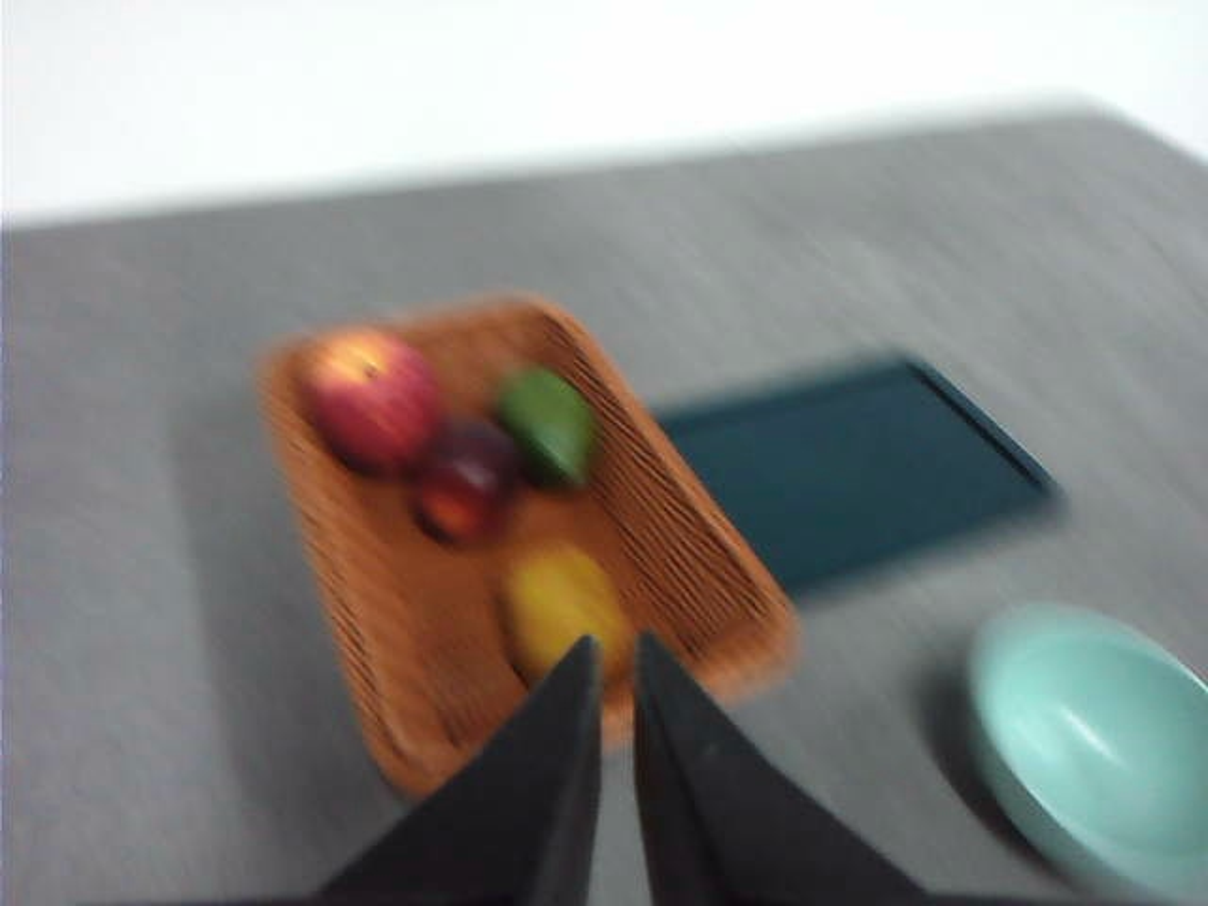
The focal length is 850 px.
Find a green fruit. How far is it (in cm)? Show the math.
Pixel: (548, 416)
Opposite edges: (521, 374), (584, 479)
Apparent size = sqrt((584 - 521)^2 + (479 - 374)^2) = 122 px
True size: about 7.2 cm
Distance = focal length * true size / apparent size = 850 * 7.2 / 122 = 50.2 cm
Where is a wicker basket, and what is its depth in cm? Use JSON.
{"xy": [412, 612], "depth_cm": 44.1}
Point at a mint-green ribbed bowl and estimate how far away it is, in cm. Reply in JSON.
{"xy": [1088, 712], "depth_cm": 42.8}
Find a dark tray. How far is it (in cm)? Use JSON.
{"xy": [850, 470], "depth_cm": 56.7}
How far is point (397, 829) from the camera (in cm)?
7.6
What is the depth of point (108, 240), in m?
0.68
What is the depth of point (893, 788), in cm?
41.0
